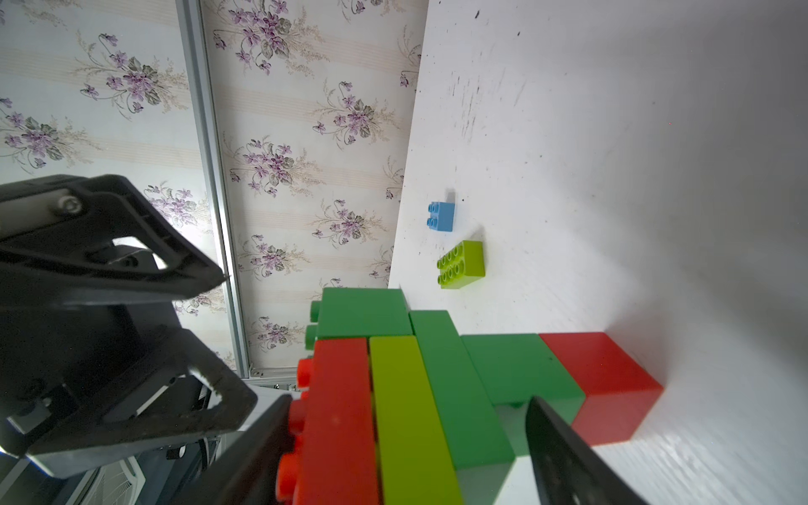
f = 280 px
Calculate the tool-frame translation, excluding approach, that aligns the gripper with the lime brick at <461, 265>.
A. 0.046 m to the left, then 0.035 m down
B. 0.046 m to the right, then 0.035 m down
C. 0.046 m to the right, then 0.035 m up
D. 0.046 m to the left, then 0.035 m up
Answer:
B. 0.046 m to the right, then 0.035 m down
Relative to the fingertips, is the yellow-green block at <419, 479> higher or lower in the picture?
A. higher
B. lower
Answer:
B. lower
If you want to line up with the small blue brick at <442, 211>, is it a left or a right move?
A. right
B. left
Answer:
A. right
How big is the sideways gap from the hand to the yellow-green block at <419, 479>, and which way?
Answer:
0.002 m to the right
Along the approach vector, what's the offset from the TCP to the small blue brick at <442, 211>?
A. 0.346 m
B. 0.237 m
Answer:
B. 0.237 m
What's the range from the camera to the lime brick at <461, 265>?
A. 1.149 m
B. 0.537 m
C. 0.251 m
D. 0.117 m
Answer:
C. 0.251 m
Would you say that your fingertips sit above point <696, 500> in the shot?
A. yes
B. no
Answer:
A. yes
